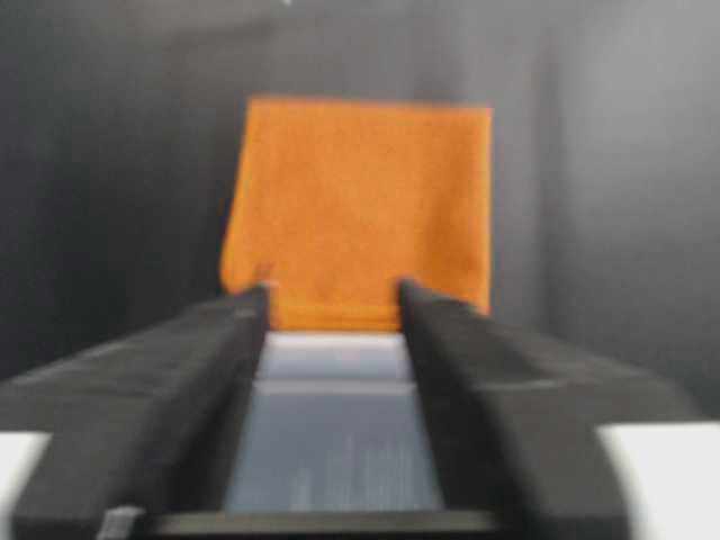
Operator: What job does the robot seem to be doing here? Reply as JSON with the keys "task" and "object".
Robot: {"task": "folding or picking up a cloth", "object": "orange cloth"}
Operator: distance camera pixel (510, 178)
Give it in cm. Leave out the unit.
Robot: 45.4
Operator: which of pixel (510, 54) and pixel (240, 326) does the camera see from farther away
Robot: pixel (510, 54)
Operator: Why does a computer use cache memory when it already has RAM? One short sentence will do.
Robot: Cache is faster than RAM, so keeping often-used data there saves the processor from waiting.
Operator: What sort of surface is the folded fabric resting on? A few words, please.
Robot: a dark, smooth surface
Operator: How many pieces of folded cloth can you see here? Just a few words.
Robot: one folded cloth
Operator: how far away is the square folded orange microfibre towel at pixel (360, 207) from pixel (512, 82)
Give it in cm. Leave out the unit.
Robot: 13.6
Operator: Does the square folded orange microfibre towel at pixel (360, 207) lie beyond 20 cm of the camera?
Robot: Yes
